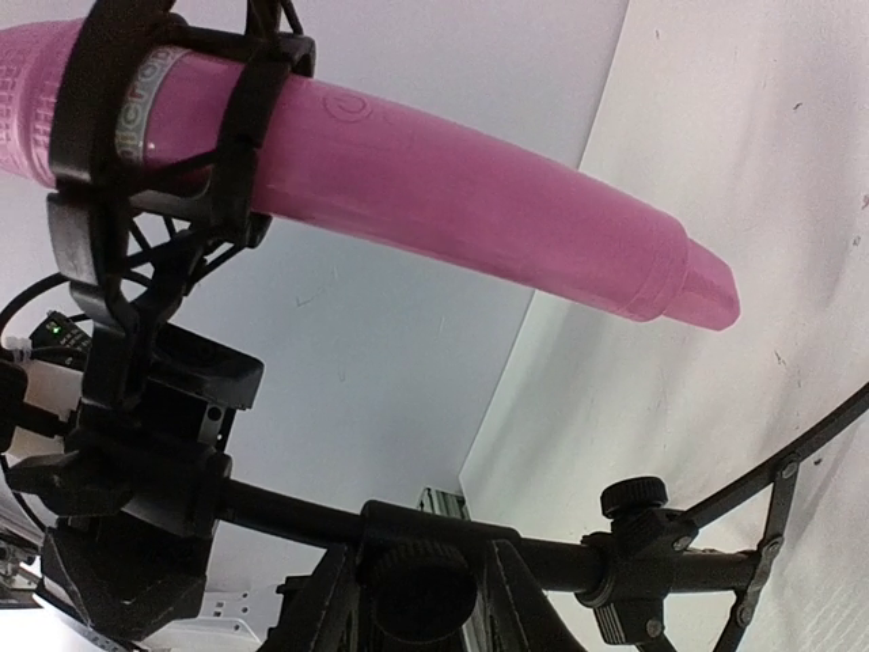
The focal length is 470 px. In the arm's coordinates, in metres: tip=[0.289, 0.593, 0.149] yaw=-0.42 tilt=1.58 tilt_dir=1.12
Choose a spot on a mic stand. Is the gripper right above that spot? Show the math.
Mic stand: pixel (140, 489)
Spot straight below the gripper: (422, 564)
Offset right in the picture ≈ -0.035 m
Offset up in the picture ≈ 0.023 m
Picture right, in the arm's axes = (cos(yaw), sin(yaw)) = (cos(-0.42), sin(-0.42)) = (0.913, -0.408)
Picture up, in the arm's axes = (-sin(yaw), cos(yaw)) = (0.408, 0.913)
Move = offset right × picture right + offset up × picture up = -0.035 × (0.913, -0.408) + 0.023 × (0.408, 0.913) = (-0.023, 0.035) m
New position = tip + move = (0.289, 0.593) + (-0.023, 0.035) = (0.266, 0.628) m
Length of the move = √((-0.023)² + 0.035²) = 0.042 m
Lined up (within 0.02 m)? 0.042 ≥ 0.02, so no
